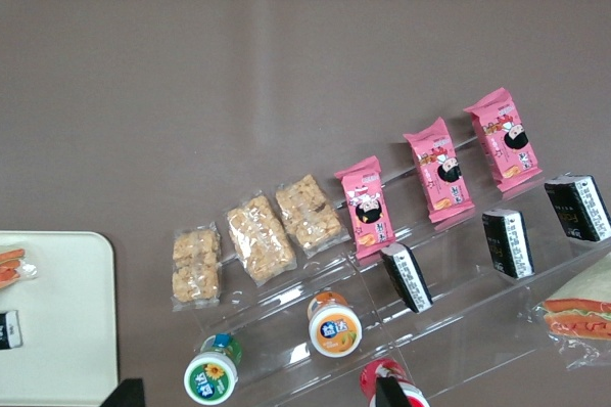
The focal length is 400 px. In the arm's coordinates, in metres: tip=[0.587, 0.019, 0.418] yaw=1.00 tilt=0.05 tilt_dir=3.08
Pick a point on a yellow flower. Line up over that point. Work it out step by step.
Yellow flower: at (215, 372)
Going straight down, the gripper lands at: (289, 262)
Gap right in the image ≈ -0.077 m
Gap up in the image ≈ -0.102 m
Image right, in the arm's axes = (cos(yaw), sin(yaw)) = (cos(1.00), sin(1.00)) = (0.540, 0.841)
Image up, in the arm's axes = (-sin(yaw), cos(yaw)) = (-0.841, 0.540)
Move = gap right * image right + gap up * image up = -0.077 * (0.540, 0.841) + (-0.102) * (-0.841, 0.540) = (0.044, -0.120) m
Target = tip + move = (0.587, 0.019) + (0.044, -0.120) = (0.631, -0.101) m
Length of the move = sqrt(0.044^2 + (-0.120)^2) = 0.128 m
Lined up already (within 0.02 m)? 0.128 >= 0.02, so no
